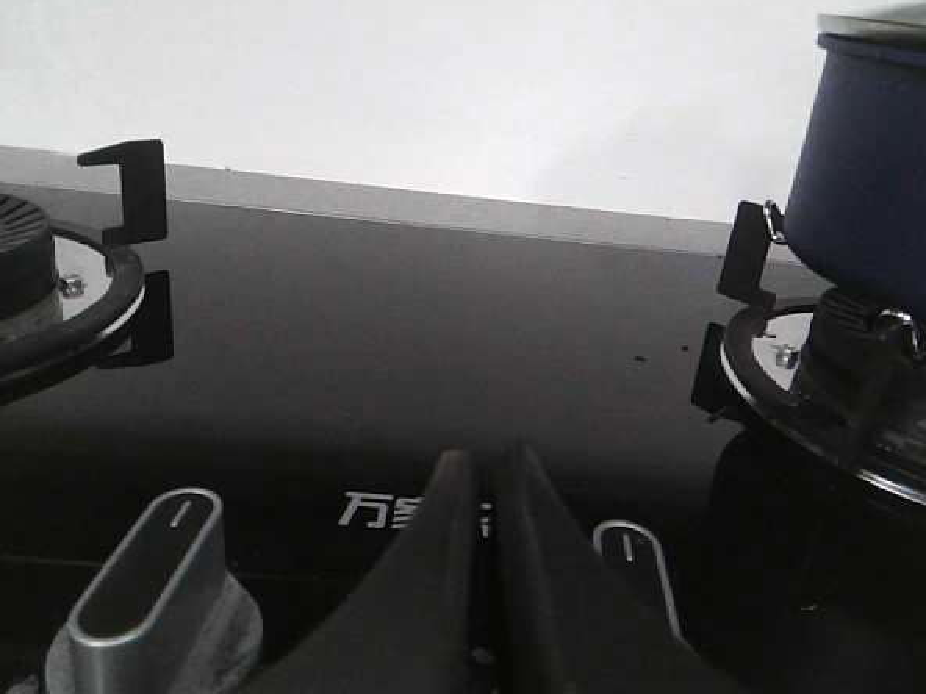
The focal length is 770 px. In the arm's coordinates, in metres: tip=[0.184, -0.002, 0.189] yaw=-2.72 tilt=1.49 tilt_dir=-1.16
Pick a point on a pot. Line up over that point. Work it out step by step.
Pot: pixel (903, 178)
Spot straight below the gripper: below the image
Gap right in the image ~ 0.140 m
Gap up in the image ~ 0.158 m
Image right, in the arm's axes = (cos(yaw), sin(yaw)) = (cos(-2.72), sin(-2.72)) = (-0.912, -0.409)
Image up, in the arm's axes = (-sin(yaw), cos(yaw)) = (0.409, -0.912)
Move = gap right * image right + gap up * image up = 0.140 * (-0.912, -0.409) + 0.158 * (0.409, -0.912) = (-0.063, -0.201) m
Target = tip + move = (0.184, -0.002) + (-0.063, -0.201) = (0.121, -0.203) m
Distance to move = sqrt((-0.063)**2 + (-0.201)**2) = 0.211 m
Lined up before moving (within 0.02 m)? 0.211 >= 0.02, so no
